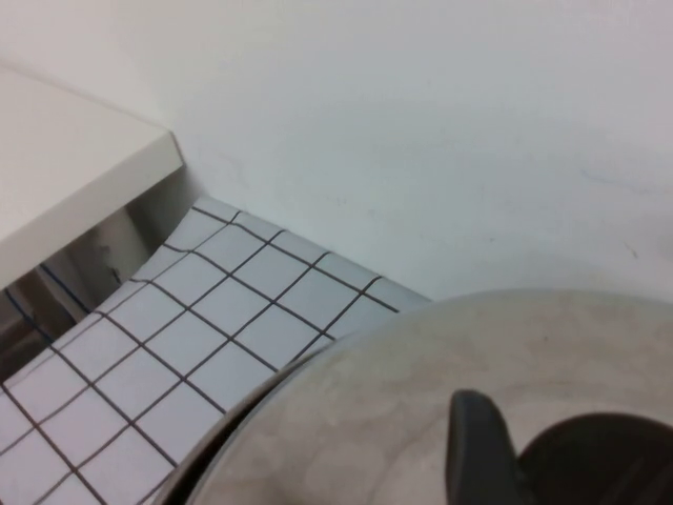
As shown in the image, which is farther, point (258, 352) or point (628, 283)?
point (258, 352)

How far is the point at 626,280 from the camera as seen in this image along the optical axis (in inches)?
12.56

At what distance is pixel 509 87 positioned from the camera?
295mm

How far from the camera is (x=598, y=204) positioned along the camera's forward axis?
11.87 inches

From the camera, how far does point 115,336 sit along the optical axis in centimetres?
46.7

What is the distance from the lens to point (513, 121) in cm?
30.5

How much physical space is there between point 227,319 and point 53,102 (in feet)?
1.086

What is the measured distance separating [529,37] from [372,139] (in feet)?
0.410

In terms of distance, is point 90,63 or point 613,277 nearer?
point 613,277

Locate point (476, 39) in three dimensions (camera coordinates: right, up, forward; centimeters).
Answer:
(6.4, 10.3, 29.1)

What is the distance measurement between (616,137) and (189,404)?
0.291 meters

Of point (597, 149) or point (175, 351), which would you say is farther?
point (175, 351)

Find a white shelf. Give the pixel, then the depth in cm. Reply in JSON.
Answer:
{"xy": [63, 180], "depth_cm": 52.3}

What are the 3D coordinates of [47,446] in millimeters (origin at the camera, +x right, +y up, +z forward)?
(-180, -114, 405)

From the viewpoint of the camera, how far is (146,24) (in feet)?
1.550

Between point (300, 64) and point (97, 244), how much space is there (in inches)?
11.94

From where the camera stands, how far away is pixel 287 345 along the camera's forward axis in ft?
1.422

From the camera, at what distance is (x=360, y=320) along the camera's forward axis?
43.9 cm
